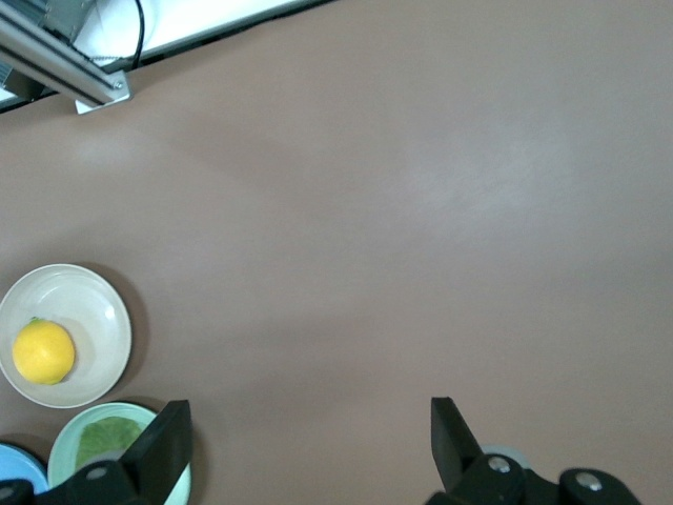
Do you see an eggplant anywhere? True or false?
False.
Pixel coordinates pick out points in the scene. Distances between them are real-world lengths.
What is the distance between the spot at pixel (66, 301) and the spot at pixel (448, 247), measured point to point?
Approximately 0.531 metres.
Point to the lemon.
(43, 352)
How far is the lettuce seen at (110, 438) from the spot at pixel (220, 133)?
Approximately 0.436 metres.
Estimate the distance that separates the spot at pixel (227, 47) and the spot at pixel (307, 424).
Approximately 0.522 metres.
